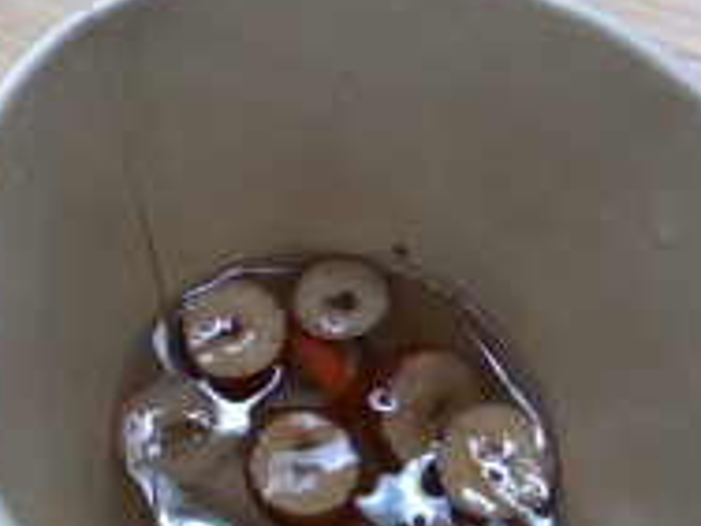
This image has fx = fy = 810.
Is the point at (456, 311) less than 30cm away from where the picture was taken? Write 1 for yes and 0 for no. 1
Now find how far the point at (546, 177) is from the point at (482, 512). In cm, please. 4
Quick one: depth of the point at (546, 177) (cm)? 10
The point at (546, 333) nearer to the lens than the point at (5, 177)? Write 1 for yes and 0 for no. 0
